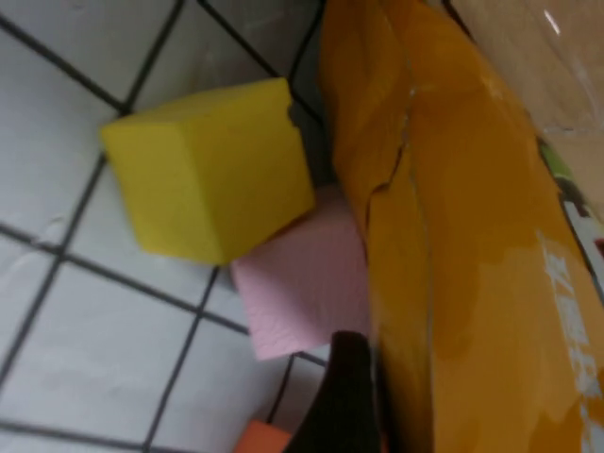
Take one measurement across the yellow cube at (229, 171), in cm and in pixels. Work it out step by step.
True size ≈ 5.2 cm
Opposite edges: (127, 206), (302, 147)
Apparent size = sqrt((302 - 127)^2 + (206 - 147)^2) = 185 px
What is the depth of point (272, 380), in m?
0.21
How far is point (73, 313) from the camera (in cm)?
15.3
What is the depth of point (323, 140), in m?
0.23
